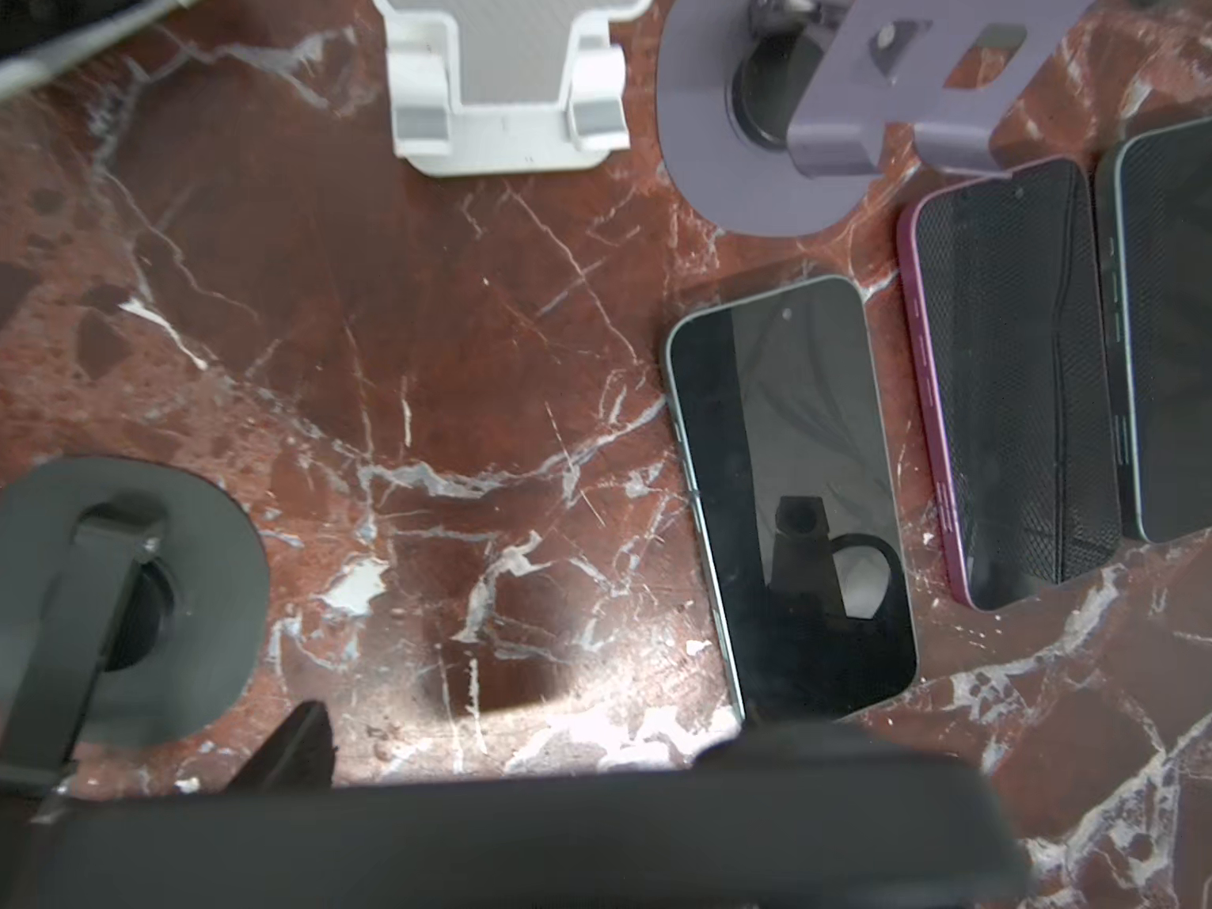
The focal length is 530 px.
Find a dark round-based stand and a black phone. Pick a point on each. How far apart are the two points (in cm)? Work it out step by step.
Dark round-based stand: at (182, 659), depth ≈ 16.3 cm
Black phone: at (768, 359), depth ≈ 17.7 cm
Gap in the image plane ≈ 20.5 cm
Depth gap = 17.7 − 16.3 = 1.4 cm
Straight-line distance = √(gap in the image plane² + depth gap²) = √(20.5² + 1.4²) = 20.5 cm
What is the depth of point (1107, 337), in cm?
20.5
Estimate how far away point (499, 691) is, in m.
0.181
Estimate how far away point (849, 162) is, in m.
0.130
